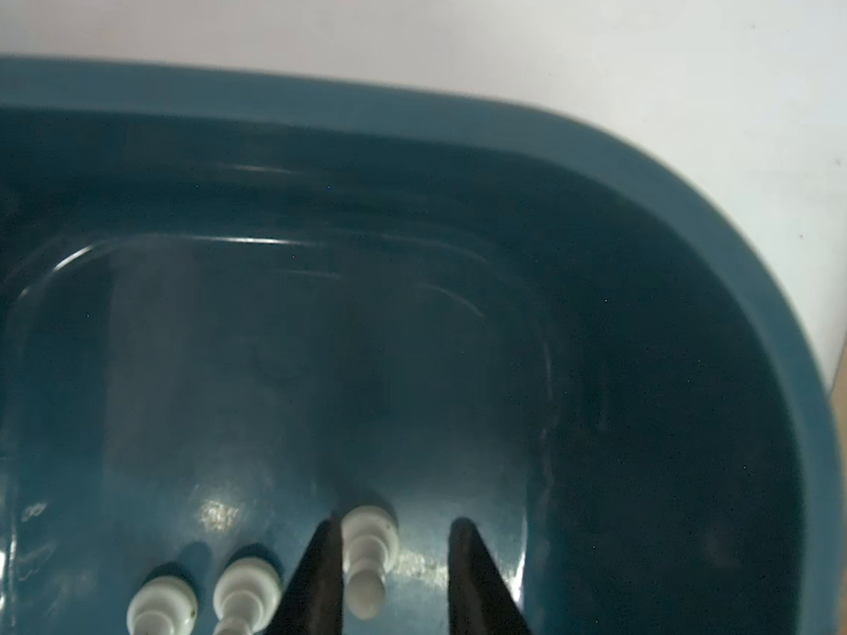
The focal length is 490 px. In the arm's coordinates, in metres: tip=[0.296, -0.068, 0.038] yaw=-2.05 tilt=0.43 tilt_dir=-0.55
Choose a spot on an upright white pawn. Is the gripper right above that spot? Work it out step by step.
Upright white pawn: at (370, 557)
Where the gripper would land: (390, 484)
Offset right in the image ≈ -0.006 m
Offset up in the image ≈ -0.015 m
Image right, in the arm's axes = (cos(yaw), sin(yaw)) = (cos(-2.05), sin(-2.05)) = (-0.461, -0.887)
Image up, in the arm's axes = (-sin(yaw), cos(yaw)) = (0.887, -0.461)
Move = offset right × image right + offset up × image up = -0.006 × (-0.461, -0.887) + (-0.015) × (0.887, -0.461) = (-0.011, 0.012) m
Target = tip + move = (0.296, -0.068) + (-0.011, 0.012) = (0.285, -0.056) m
Distance to move = √((-0.011)² + 0.012²) = 0.016 m
Lined up (within 0.02 m)? 0.016 < 0.02, so yes
